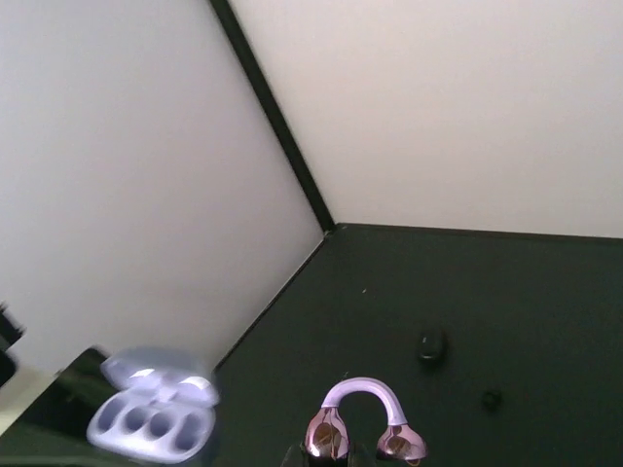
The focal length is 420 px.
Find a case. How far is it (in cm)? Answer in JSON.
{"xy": [152, 423], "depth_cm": 19.2}
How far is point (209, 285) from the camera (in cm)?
85.1
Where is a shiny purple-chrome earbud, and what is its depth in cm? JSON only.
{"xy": [401, 445], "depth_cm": 10.3}
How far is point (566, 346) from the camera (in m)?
0.554
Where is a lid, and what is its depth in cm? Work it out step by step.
Pixel: (155, 370)
Opposite edges: (158, 392), (167, 349)
Size in pixels = √((167 - 158)² + (392 - 349)²) = 44 px
Real size ≈ 2.0 cm
Depth = focal length · real size / size in pixels = 420 · 2.0 / 44 = 19.1 cm
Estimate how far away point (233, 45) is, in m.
0.849
